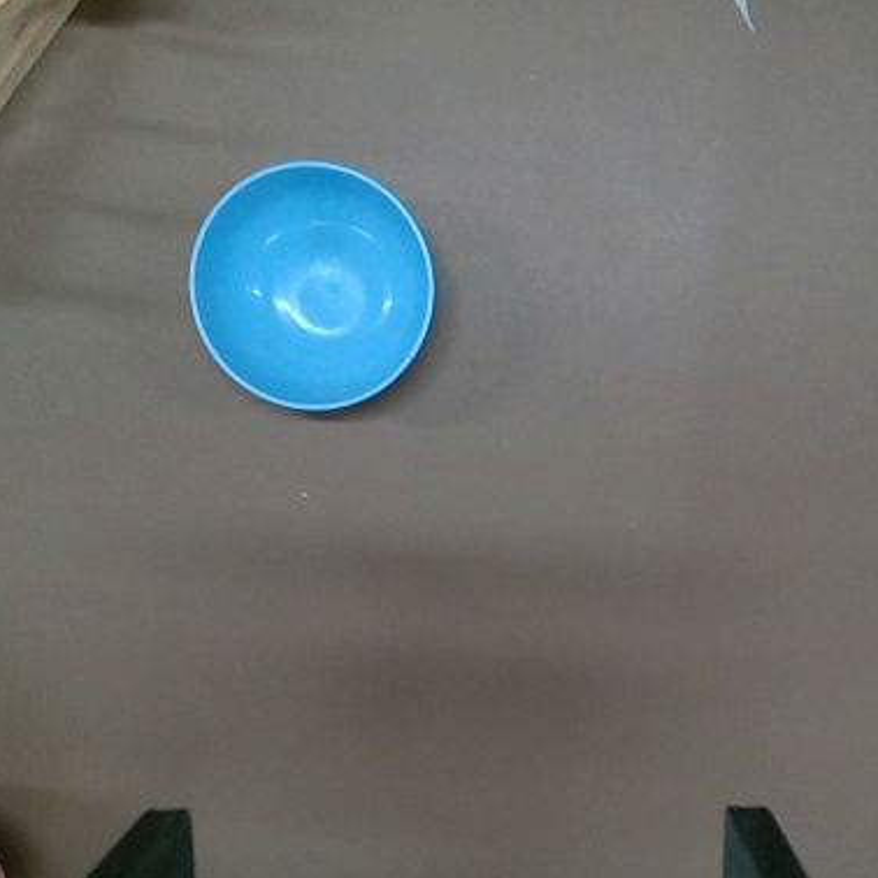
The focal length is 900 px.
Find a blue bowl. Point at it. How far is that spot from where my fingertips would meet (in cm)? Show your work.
Where the fingertips would meet: at (462, 826), depth ≈ 16.4 cm
Blue bowl: at (312, 268), depth ≈ 53.2 cm
Forward = object depth − fingertip depth = 53.2 − 16.4 = 36.8 cm
Right of the fingertips ≈ -11.2 cm
Down from the fingertips ≈ -19.1 cm
Total distance = √(forward² + right² + down²) = √(36.8² + (-11.2)² + (-19.1)²) = 42.9 cm
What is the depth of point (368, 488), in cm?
56.2
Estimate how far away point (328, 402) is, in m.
0.516
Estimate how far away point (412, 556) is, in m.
0.569
